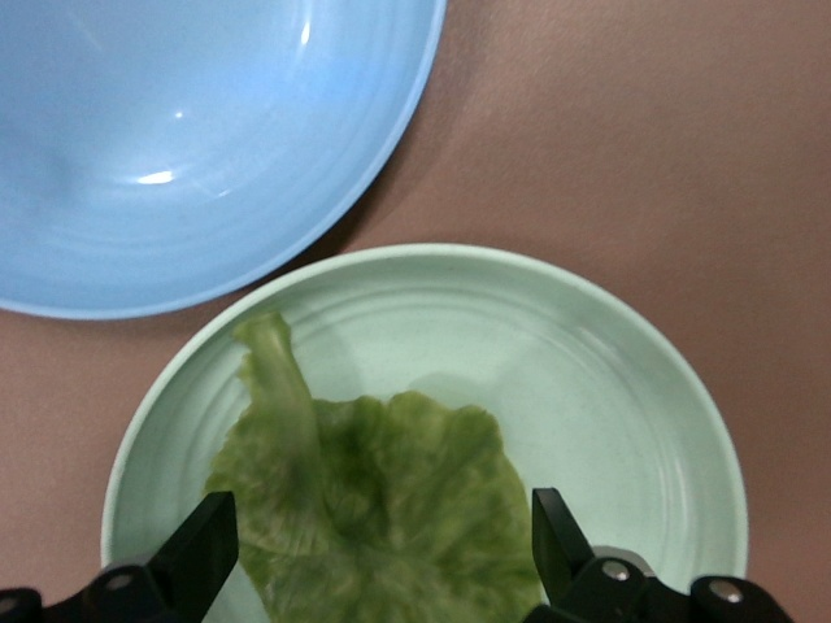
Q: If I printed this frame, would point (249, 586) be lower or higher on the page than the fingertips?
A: Lower.
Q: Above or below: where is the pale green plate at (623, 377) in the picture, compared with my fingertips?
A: Above.
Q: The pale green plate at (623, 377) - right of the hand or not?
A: Yes.
